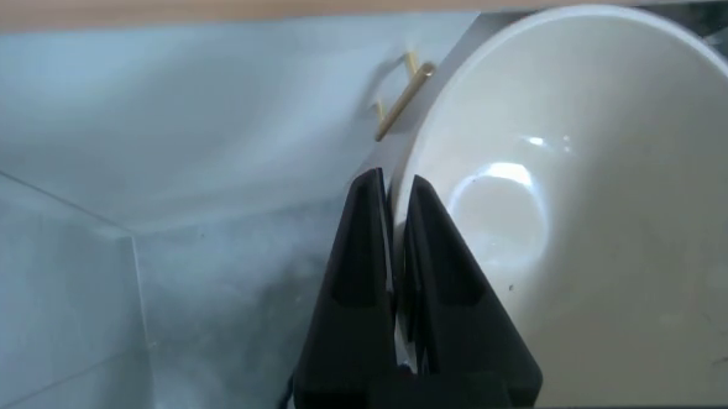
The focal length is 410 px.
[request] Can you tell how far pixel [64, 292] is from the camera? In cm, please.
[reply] Pixel [64, 292] sits about 59.6 cm away.
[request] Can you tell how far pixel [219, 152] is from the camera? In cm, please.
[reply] Pixel [219, 152] sits about 49.7 cm away.
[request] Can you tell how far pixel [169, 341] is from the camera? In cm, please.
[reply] Pixel [169, 341] sits about 87.2 cm away.
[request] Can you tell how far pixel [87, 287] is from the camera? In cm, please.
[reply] Pixel [87, 287] sits about 66.1 cm away.
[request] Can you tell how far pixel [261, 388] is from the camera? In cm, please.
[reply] Pixel [261, 388] sits about 91.4 cm away.
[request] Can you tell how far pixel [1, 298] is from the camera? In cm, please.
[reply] Pixel [1, 298] sits about 46.8 cm away.
